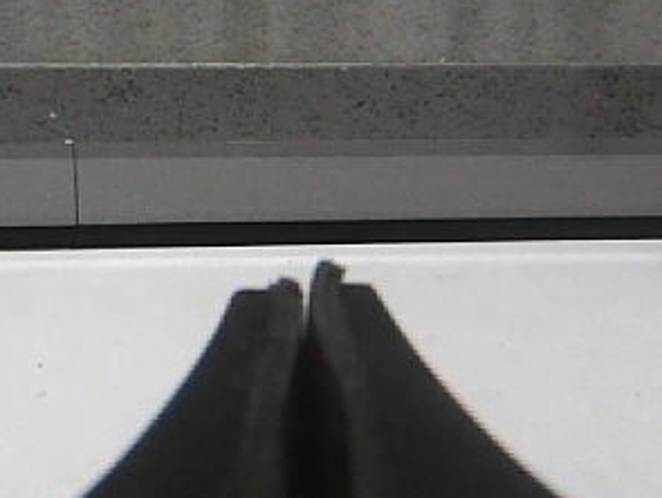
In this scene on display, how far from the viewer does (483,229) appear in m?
0.568

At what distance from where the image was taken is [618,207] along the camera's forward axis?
1.863ft

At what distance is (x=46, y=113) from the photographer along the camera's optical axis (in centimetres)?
50.1

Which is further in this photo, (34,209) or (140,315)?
(34,209)

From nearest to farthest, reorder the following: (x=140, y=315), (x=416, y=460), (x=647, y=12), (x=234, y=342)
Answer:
(x=416, y=460)
(x=234, y=342)
(x=140, y=315)
(x=647, y=12)

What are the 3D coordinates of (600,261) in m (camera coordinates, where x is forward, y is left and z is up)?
(0.546, -0.131, -0.005)

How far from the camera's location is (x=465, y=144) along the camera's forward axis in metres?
0.533

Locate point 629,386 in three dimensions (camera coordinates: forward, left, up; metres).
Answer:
(0.457, -0.119, -0.054)

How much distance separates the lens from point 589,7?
1.971 feet

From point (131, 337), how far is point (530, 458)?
0.172 m

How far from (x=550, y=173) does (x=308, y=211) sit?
0.123 m

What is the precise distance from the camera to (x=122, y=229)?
1.811ft

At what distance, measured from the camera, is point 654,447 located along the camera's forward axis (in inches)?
16.75

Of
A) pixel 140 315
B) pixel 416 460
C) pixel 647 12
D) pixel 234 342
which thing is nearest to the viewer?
pixel 416 460

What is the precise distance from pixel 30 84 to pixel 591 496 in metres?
0.292

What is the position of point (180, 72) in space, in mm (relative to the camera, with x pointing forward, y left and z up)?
(497, 69, 80)

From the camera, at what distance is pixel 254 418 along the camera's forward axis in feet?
0.306

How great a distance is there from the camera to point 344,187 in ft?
1.800

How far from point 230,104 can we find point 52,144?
0.086 metres

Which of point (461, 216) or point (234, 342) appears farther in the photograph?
point (461, 216)

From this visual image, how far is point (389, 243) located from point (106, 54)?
168 millimetres

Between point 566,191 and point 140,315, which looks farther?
point 566,191

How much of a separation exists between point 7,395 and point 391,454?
37.8 cm
